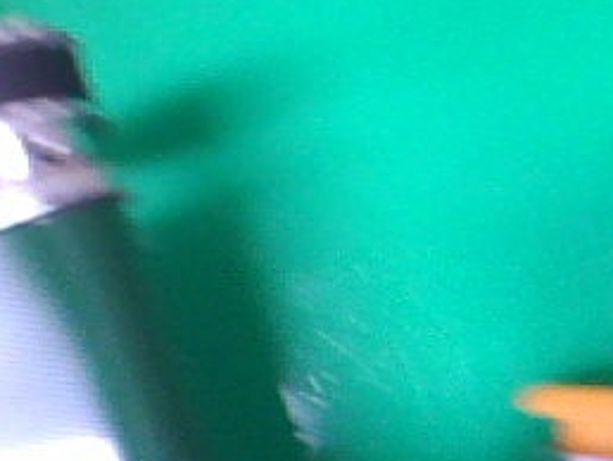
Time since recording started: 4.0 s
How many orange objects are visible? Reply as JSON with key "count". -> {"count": 1}
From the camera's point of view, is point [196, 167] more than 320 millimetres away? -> no
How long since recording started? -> 4.0 s
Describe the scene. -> A blurry close-up shows a bright green surface filling most of the view. On the left are pale and grey shapes with a black band, casting dark shadows, and an orange object pokes in at the lower right. Some pale, shiny streaks show near the bottom middle.
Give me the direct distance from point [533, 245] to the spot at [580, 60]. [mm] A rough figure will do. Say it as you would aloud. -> thirty-nine millimetres
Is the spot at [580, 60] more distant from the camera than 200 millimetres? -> yes
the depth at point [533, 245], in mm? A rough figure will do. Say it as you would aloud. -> two hundred thirty-seven millimetres
